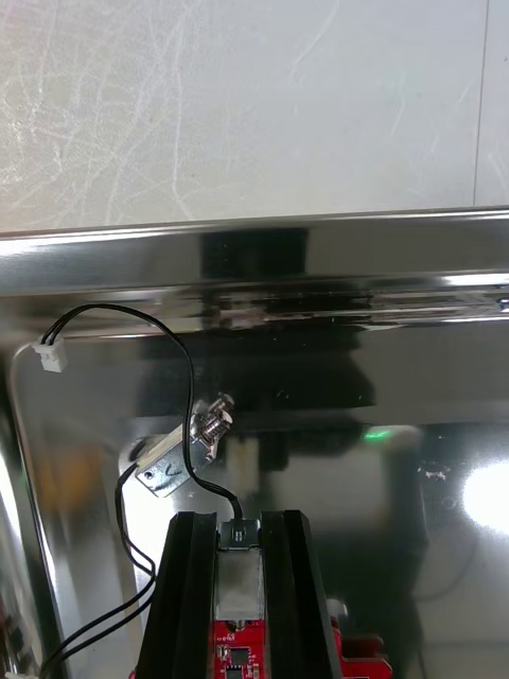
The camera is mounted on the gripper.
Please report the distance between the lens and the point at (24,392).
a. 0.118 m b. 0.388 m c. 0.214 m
a
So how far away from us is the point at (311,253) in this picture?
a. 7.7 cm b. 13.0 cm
a
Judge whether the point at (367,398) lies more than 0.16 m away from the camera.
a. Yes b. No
b
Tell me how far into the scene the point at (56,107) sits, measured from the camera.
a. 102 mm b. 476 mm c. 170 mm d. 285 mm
a
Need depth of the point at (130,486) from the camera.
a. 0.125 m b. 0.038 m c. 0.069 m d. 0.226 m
a
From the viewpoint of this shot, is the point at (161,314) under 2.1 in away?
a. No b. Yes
a
